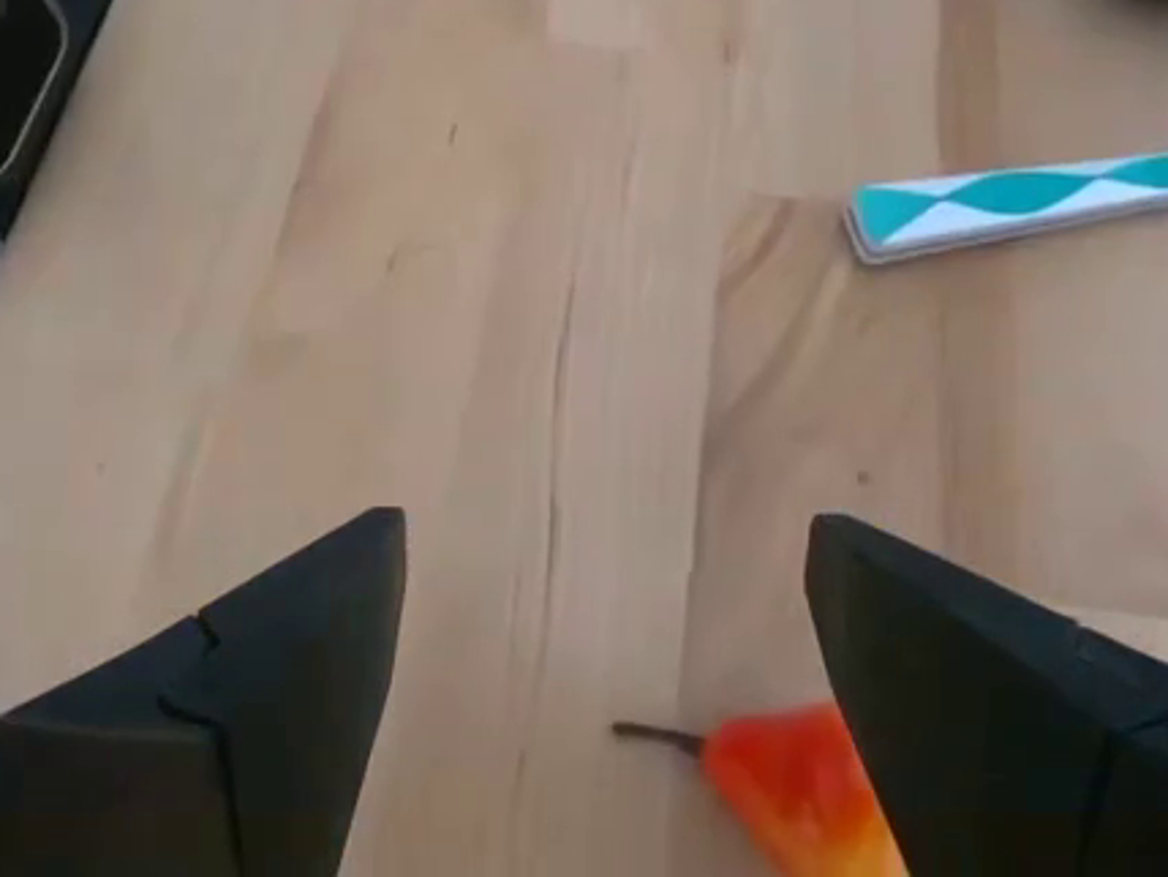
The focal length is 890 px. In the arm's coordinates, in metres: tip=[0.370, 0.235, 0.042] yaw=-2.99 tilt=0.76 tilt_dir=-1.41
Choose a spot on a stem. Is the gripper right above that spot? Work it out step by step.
Stem: pixel (665, 736)
Where the gripper would land: (603, 610)
Offset right in the picture ~ 0.010 m
Offset up in the picture ~ -0.022 m
Picture right, in the arm's axes = (cos(yaw), sin(yaw)) = (cos(-2.99), sin(-2.99)) = (-0.989, -0.151)
Picture up, in the arm's axes = (-sin(yaw), cos(yaw)) = (0.151, -0.989)
Move = offset right * picture right + offset up * picture up = 0.010 * (-0.989, -0.151) + (-0.022) * (0.151, -0.989) = (-0.013, 0.020) m
Target = tip + move = (0.370, 0.235) + (-0.013, 0.020) = (0.357, 0.255) m
Distance to move = sqrt((-0.013)**2 + 0.020**2) = 0.024 m
Lined up (within 0.02 m)? 0.024 >= 0.02, so no
